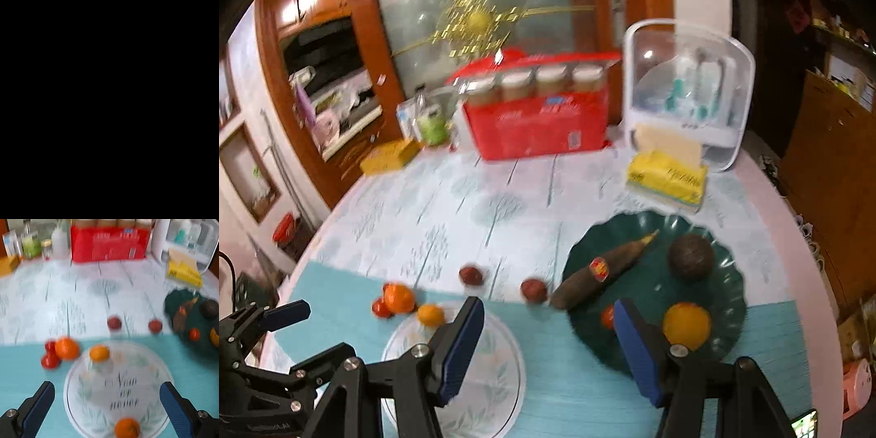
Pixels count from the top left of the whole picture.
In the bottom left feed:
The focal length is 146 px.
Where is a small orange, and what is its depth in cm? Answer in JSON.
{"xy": [99, 353], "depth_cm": 25.2}
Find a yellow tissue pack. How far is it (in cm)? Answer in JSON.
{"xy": [184, 272], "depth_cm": 39.0}
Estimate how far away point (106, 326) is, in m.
0.31
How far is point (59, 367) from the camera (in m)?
0.26
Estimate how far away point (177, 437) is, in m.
0.20
